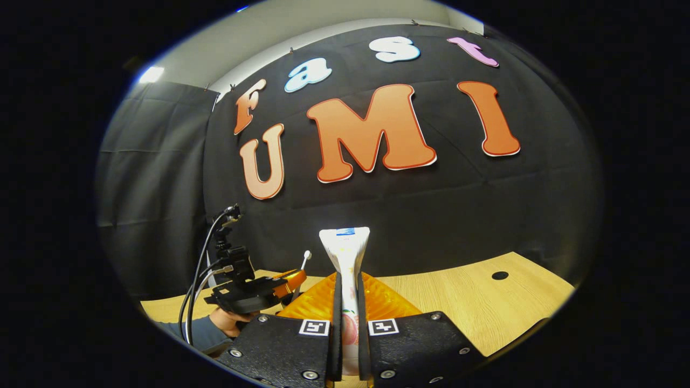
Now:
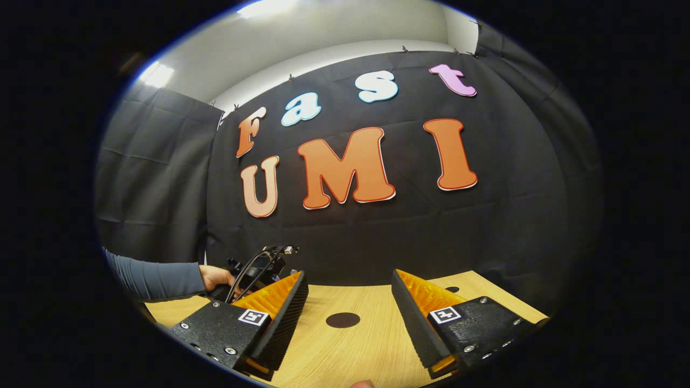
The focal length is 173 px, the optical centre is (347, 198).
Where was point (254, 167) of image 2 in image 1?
[255, 141]
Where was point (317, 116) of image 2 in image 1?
[328, 77]
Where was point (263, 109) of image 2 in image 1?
[262, 81]
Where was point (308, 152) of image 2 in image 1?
[320, 114]
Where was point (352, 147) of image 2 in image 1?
[377, 104]
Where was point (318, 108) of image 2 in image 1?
[328, 70]
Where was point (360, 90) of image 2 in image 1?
[376, 52]
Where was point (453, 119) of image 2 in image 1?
[486, 84]
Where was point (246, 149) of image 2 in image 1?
[245, 123]
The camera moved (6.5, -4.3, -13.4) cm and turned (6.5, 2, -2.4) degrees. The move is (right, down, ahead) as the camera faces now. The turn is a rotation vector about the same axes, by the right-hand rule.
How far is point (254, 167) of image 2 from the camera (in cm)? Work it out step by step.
In image 1: (255, 141)
Lens distortion: too large to triangulate
Depth ≈ 78.9 cm
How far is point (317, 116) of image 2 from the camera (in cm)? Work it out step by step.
In image 1: (328, 77)
Lens distortion: too large to triangulate
Depth ≈ 69.3 cm
